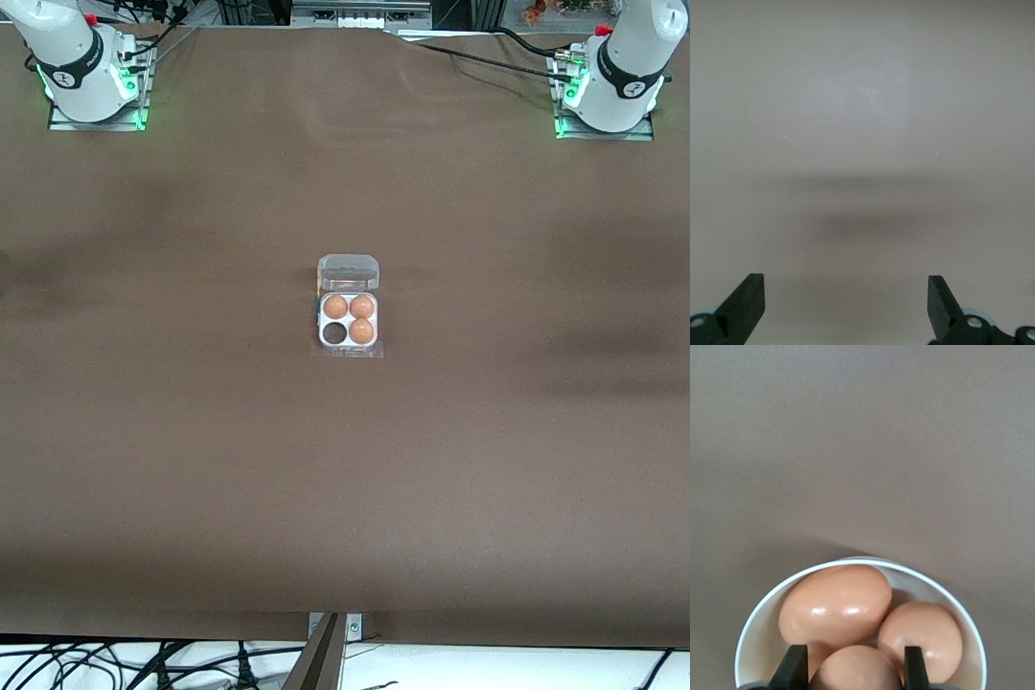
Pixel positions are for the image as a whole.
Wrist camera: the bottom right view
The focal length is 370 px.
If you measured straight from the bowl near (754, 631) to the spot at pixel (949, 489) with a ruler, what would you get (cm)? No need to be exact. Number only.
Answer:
12
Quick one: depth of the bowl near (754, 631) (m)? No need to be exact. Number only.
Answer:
0.18
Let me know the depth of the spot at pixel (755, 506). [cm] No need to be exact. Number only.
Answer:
20
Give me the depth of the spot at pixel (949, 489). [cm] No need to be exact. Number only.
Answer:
20
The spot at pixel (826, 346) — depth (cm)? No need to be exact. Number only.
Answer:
19
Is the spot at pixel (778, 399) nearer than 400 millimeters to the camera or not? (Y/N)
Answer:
Y
